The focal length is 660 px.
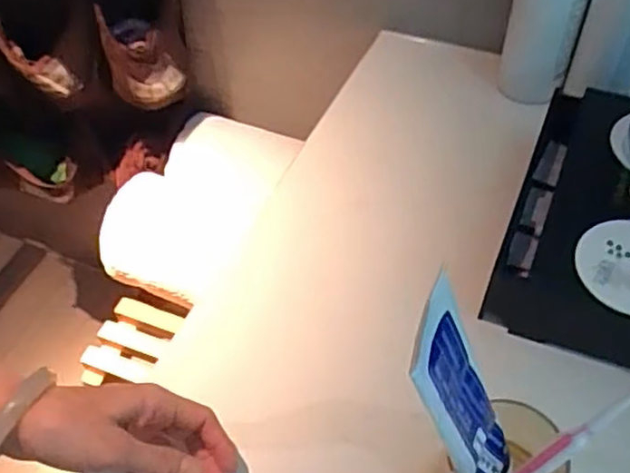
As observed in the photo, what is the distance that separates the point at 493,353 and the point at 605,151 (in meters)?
0.192

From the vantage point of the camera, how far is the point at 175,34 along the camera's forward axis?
2.866 ft

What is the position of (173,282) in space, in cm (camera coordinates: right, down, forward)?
(-19.0, 6.6, 88.9)

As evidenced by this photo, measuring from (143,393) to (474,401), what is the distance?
0.205m

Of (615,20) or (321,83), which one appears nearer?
(615,20)

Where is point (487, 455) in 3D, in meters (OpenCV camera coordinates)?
(0.104, 0.131, 0.378)

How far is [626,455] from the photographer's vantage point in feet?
1.436

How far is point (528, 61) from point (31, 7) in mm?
623

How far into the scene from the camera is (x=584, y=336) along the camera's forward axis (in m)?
0.489

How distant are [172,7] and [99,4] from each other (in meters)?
0.091

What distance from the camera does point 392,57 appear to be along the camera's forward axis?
0.713m

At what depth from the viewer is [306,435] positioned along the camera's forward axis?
0.474m

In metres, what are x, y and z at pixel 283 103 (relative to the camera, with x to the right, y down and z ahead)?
(-0.044, -0.185, 0.968)

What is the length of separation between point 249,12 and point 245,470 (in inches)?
24.48

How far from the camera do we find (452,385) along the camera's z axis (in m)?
0.315

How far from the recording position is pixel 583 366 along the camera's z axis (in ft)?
1.611

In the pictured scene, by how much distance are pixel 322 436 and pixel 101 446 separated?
166 millimetres

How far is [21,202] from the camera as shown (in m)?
1.676

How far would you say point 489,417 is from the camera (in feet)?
1.224
